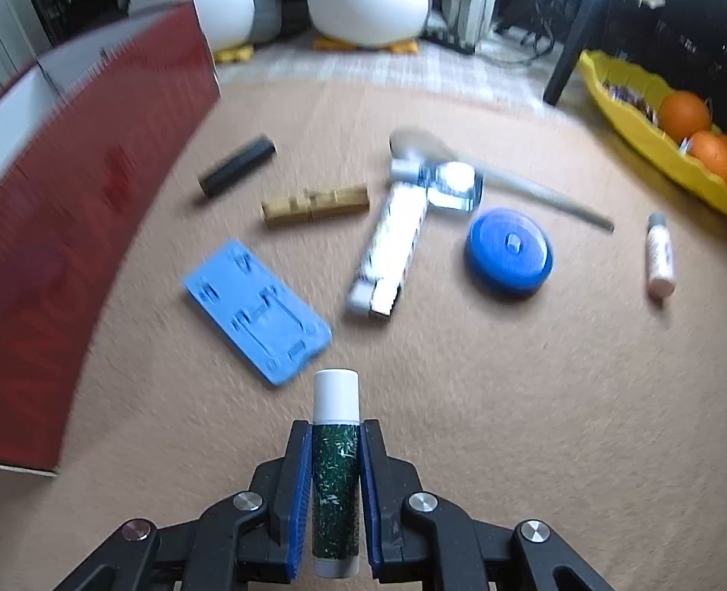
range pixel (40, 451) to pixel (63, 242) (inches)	4.2
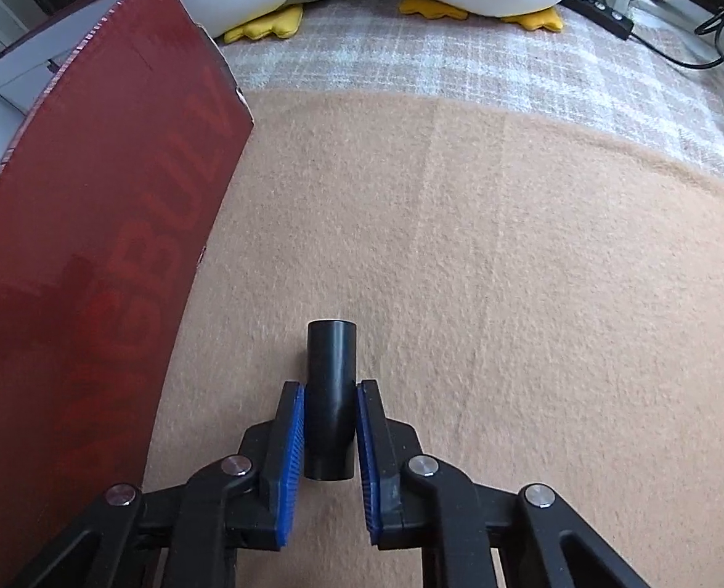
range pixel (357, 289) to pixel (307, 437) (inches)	2.4
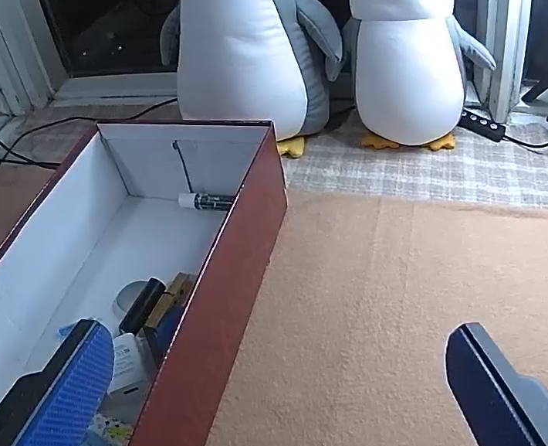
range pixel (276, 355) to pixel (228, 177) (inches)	7.4
